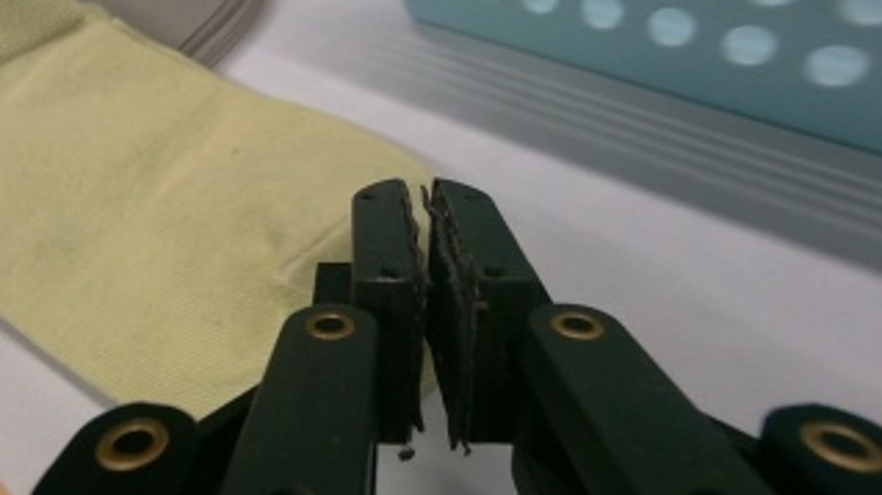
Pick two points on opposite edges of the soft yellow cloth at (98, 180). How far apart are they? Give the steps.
Actual span: about 8.3 cm
Endpoints: (16, 325), (171, 54)
Apparent span = sqrt((171 - 16)^2 + (325 - 54)^2) = 312 px
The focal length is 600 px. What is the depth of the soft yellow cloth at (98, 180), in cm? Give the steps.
Depth = focal length * actual span / apparent span = 600 * 8.3 / 312 = 16.0 cm
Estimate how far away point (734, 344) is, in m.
0.110
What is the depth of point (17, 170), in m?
0.155
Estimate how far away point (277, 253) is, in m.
0.117
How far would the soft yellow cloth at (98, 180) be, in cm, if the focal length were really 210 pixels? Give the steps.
Depth = focal length * actual span / apparent span = 210 * 8.3 / 312 = 5.6 cm
